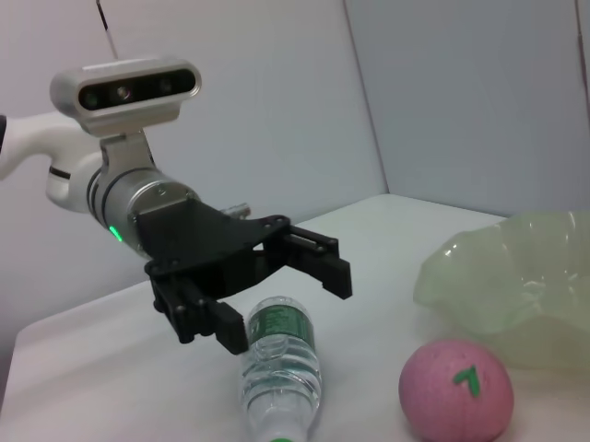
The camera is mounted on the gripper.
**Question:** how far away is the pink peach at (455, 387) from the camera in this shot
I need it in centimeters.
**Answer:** 32.4 cm, roughly.

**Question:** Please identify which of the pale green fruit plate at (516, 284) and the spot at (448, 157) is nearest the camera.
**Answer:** Going with the pale green fruit plate at (516, 284).

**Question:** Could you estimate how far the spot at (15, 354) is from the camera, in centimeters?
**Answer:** Maybe 67.2 cm.

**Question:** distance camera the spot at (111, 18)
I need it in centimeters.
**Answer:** Its depth is about 77.8 cm.

